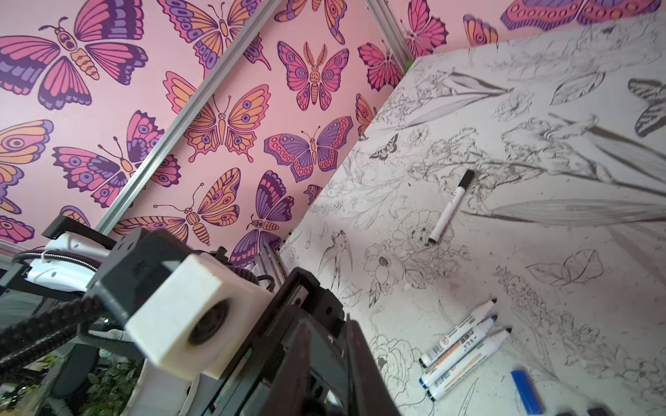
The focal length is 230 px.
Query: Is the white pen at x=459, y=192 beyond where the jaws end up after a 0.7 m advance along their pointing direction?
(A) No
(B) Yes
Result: (A)
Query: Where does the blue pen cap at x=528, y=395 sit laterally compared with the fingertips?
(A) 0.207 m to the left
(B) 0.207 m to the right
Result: (B)
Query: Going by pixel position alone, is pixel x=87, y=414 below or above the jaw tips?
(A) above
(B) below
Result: (B)
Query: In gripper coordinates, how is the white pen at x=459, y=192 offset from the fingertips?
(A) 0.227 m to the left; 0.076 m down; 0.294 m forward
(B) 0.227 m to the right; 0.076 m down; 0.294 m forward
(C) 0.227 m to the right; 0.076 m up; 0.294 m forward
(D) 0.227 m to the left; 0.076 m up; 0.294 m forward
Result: (B)
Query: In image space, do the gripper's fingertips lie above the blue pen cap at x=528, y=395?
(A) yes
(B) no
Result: (A)
